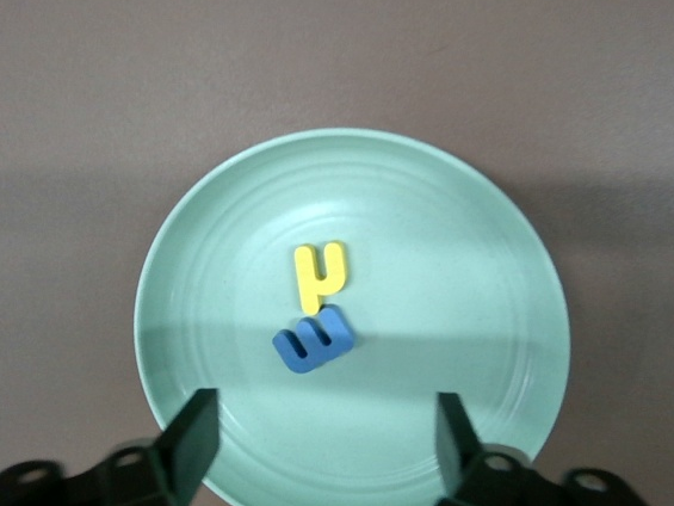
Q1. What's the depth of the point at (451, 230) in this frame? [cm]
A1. 21.2

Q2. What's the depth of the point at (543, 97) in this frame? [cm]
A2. 20.4

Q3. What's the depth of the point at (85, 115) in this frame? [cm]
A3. 23.6

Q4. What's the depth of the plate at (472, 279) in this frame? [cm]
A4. 21.6

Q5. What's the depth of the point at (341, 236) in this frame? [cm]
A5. 22.4

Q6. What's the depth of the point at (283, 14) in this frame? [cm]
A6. 21.4

